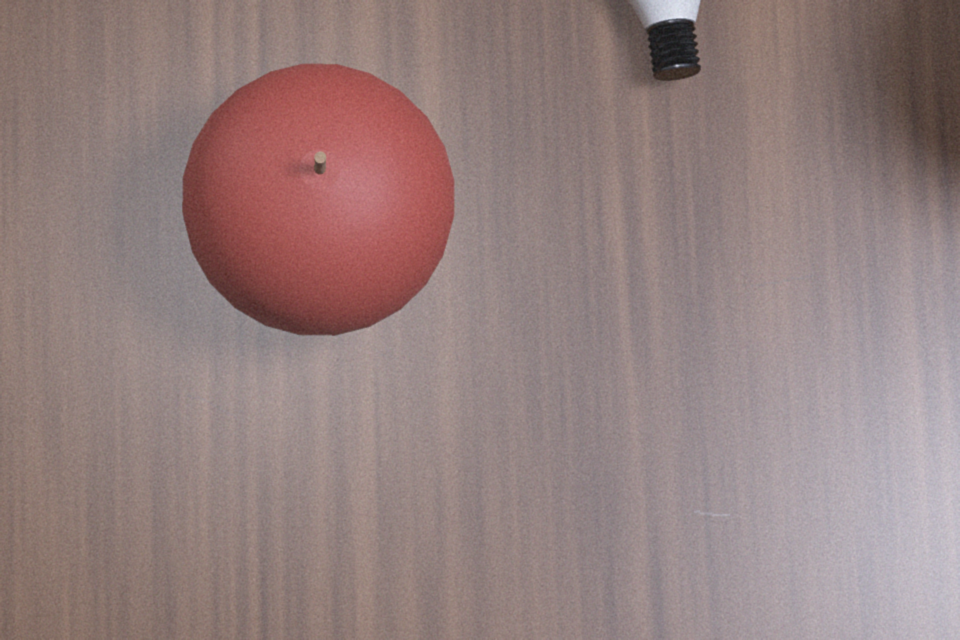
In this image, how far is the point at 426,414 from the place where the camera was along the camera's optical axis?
0.605 meters

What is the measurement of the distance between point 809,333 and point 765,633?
72mm

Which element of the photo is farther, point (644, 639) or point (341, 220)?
point (644, 639)

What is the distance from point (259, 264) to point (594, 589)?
0.371 feet

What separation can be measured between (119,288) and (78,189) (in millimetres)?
26

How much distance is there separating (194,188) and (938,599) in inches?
7.82

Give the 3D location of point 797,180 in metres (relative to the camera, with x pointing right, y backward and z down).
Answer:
(0.077, -0.622, -0.034)

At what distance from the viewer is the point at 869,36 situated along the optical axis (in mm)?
630

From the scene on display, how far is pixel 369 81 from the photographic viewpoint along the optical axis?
0.572 m

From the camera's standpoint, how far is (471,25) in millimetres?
623

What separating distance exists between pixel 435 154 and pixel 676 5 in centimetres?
7.7

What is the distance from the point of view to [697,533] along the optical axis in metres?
0.604

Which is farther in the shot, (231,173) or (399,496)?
(399,496)

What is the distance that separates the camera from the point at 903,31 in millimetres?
631

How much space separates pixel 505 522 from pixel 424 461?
24mm

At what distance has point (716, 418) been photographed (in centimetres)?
60.9

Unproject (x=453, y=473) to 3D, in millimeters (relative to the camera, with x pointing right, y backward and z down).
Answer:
(-6, -602, 36)

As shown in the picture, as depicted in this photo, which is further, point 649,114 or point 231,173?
point 649,114

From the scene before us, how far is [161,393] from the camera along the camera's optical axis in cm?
60.1

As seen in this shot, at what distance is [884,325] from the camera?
61.6 cm

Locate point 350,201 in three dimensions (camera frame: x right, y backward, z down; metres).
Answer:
(-0.028, -0.556, -0.026)
